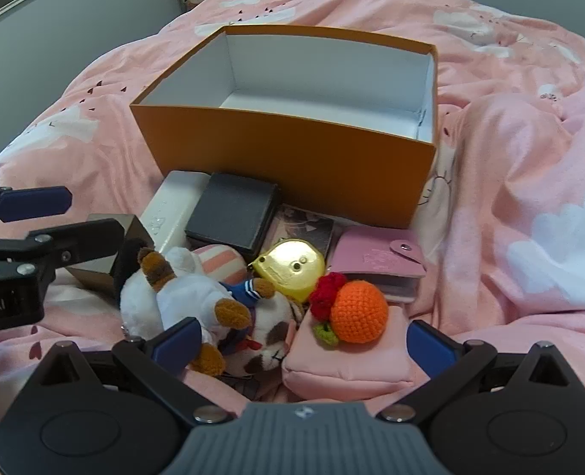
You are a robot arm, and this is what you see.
> I'd like the distance from the camera to the spot at pixel column 504, row 38. Use m. Return JSON.
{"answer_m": 0.571}
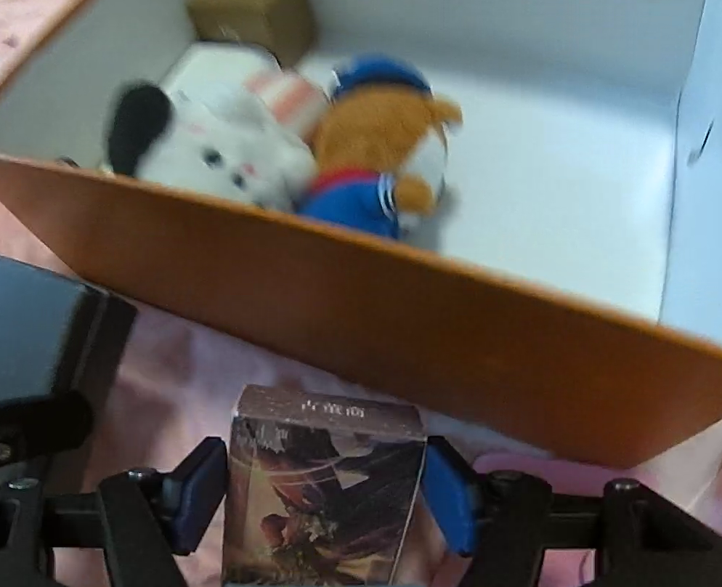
> I'd like the distance from the camera to the spot at pixel column 481, row 168. Use m. Return JSON.
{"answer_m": 0.267}
